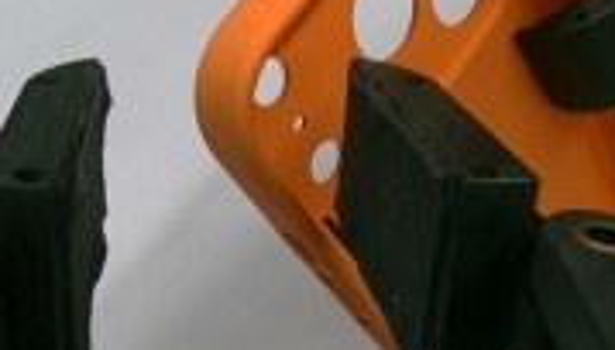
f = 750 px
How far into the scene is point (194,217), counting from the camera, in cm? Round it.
~29cm

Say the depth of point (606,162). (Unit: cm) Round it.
~19cm

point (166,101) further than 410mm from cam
no

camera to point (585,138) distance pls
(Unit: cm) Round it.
~18cm

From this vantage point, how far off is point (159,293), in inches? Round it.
~11in

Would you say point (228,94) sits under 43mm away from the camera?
no

